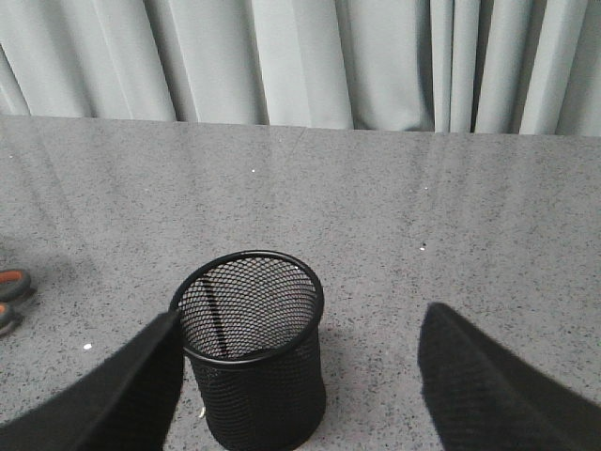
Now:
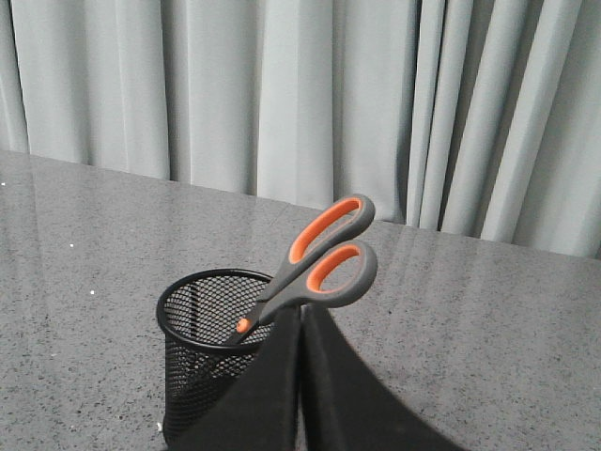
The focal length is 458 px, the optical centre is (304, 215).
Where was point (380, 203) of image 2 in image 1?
[404, 110]
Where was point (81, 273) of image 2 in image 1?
[103, 249]
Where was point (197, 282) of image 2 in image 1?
[208, 273]
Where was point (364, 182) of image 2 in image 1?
[384, 90]
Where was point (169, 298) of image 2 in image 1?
[181, 301]
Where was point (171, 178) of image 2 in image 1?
[177, 118]
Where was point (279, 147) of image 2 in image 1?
[283, 68]
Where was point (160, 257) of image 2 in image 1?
[178, 218]
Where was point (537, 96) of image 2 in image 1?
out of view
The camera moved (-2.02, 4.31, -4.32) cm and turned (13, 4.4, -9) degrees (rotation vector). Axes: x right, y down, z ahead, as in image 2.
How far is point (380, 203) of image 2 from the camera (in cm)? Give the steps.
Same point in image 1: (404, 110)
Lens distortion: small
With the camera's turn undone = (404, 110) rotated by (-13, -4.4, 9) degrees = (373, 230)
Disparity in y = 230 - 203 = 27 px
Pixels from centre = 230 - 215 = 15 px
Depth = (focal length * move down - pixels from centre * move ahead) / disparity = (458 * 4.31 - 15 * (-4.32)) / 27 = (1973.98 - (-64.8)) / 27 = 2038.78 / 27 = 75.5 cm
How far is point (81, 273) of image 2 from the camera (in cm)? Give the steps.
Same point in image 1: (103, 249)
Lens distortion: small
With the camera's turn undone = (103, 249) rotated by (-13, -4.4, 9) degrees = (39, 322)
Disparity in y = 322 - 273 = 49 px
Pixels from centre = 322 - 215 = 107 px
Depth = (focal length * move down - pixels from centre * move ahead) / disparity = (458 * 4.31 - 107 * (-4.32)) / 49 = (1973.98 - (-462.24)) / 49 = 2436.22 / 49 = 49.7 cm
